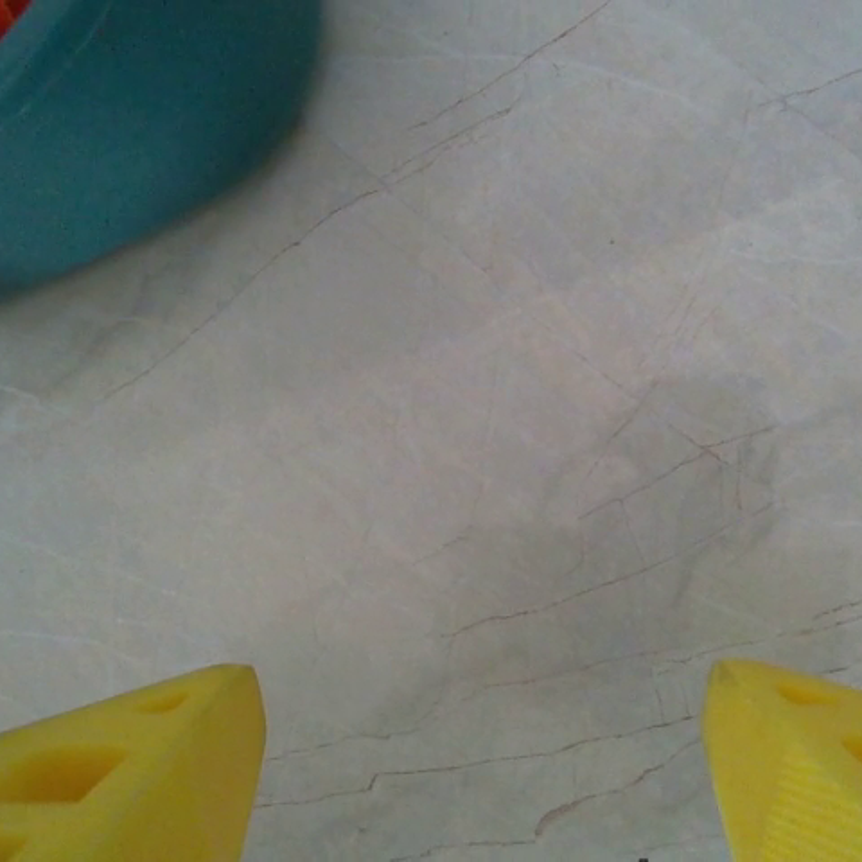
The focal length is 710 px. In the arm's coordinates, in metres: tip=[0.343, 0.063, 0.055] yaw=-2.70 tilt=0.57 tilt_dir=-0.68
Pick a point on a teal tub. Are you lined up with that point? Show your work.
Teal tub: at (83, 144)
Spot straight below the gripper: (540, 627)
Gap right in the picture ≈ -0.062 m
Gap up in the picture ≈ 0.082 m
Picture right, in the arm's axes = (cos(yaw), sin(yaw)) = (cos(-2.70), sin(-2.70)) = (-0.904, -0.427)
Picture up, in the arm's axes = (-sin(yaw), cos(yaw)) = (0.427, -0.904)
Move = gap right × picture right + gap up × picture up = -0.062 × (-0.904, -0.427) + 0.082 × (0.427, -0.904) = (0.091, -0.048) m
Target = tip + move = (0.343, 0.063) + (0.091, -0.048) = (0.434, 0.015) m
Length of the move = √(0.091² + (-0.048)²) = 0.103 m
Lined up (within 0.02 m)? 0.103 ≥ 0.02, so no
